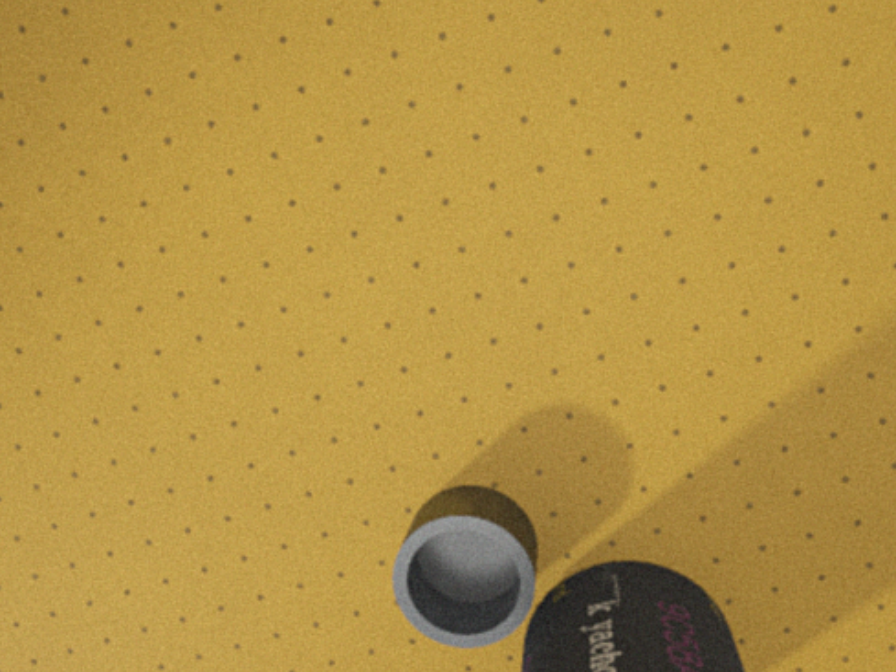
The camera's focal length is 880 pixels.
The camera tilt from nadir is 14°.
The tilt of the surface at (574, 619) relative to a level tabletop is 90°.
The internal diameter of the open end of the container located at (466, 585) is 3cm.
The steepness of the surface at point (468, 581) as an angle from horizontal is 0°.
